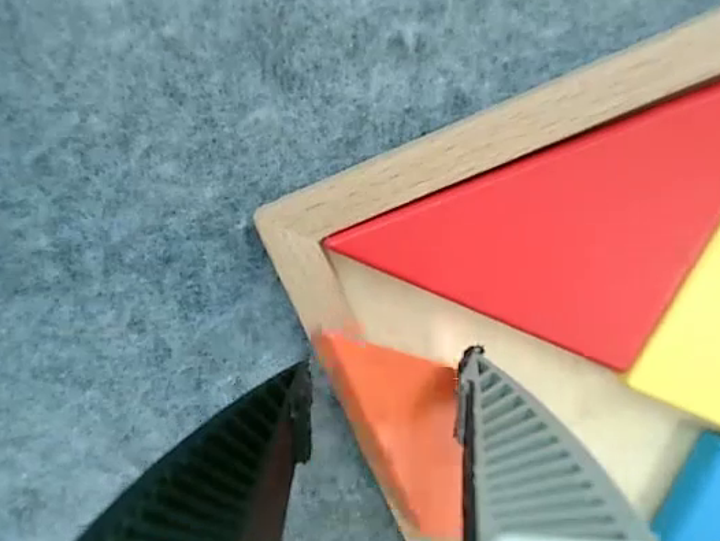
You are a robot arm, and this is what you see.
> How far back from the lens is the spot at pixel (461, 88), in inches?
4.8in
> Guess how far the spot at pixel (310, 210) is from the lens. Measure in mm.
120mm
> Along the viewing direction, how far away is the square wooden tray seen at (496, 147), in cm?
11.8cm
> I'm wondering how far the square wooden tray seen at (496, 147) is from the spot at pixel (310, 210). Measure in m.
0.037m
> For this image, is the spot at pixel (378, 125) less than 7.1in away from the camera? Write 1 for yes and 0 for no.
1
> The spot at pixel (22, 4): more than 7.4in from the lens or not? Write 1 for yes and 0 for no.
0
